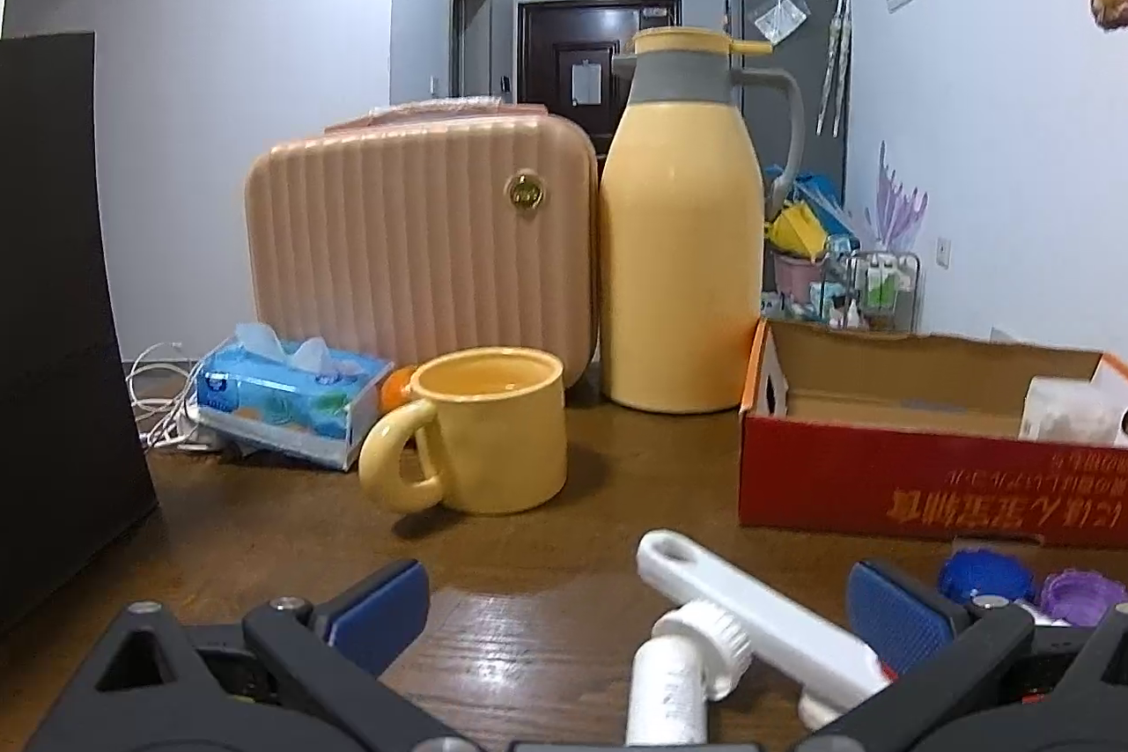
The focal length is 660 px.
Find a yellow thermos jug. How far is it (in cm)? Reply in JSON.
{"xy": [681, 220], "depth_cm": 50.1}
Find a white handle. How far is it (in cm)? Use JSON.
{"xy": [748, 621], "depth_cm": 24.8}
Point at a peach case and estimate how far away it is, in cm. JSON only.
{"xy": [418, 246], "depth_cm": 50.4}
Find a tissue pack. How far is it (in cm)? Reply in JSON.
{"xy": [286, 396], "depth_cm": 42.0}
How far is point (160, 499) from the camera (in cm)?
38.9
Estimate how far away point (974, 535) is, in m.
0.35
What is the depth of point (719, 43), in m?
0.48
